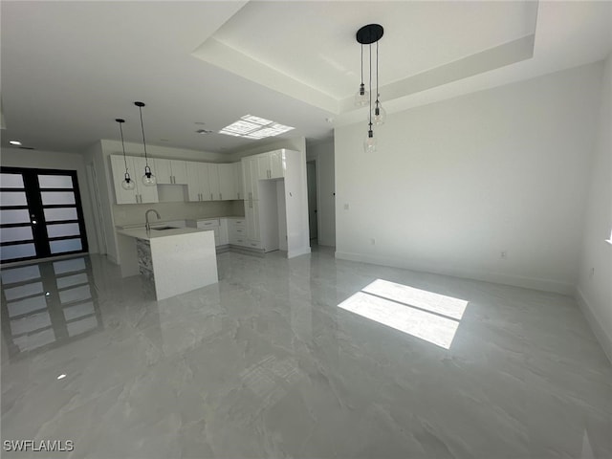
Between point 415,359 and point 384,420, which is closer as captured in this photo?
point 384,420

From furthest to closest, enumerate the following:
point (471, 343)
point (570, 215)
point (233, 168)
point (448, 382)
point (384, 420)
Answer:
point (233, 168) > point (570, 215) > point (471, 343) > point (448, 382) > point (384, 420)

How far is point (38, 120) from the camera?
3.70m

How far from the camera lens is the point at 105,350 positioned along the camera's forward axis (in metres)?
2.21

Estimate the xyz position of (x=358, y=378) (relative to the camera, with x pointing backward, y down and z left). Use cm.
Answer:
(-181, 113, -39)

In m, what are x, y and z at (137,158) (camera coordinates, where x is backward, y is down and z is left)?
(-5.18, -1.55, 3.66)

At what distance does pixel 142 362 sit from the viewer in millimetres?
2023

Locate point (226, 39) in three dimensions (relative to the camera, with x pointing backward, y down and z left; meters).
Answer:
(-2.42, -1.92, 0.81)

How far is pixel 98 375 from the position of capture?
1.90 metres

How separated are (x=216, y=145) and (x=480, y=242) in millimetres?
5978

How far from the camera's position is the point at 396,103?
3656 millimetres

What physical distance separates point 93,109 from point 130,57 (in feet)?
5.84

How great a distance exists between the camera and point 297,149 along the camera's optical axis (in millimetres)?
5492

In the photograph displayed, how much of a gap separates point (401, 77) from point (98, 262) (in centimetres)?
707

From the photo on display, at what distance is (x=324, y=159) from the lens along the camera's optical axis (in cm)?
623

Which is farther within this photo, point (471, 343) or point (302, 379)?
point (471, 343)

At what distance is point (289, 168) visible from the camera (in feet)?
17.3

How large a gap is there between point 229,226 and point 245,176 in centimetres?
152

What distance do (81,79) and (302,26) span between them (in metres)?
2.44

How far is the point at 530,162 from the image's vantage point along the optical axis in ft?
10.1

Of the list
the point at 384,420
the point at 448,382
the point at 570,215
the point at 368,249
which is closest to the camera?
the point at 384,420

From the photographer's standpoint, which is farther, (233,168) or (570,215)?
(233,168)

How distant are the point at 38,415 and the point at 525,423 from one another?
303 cm
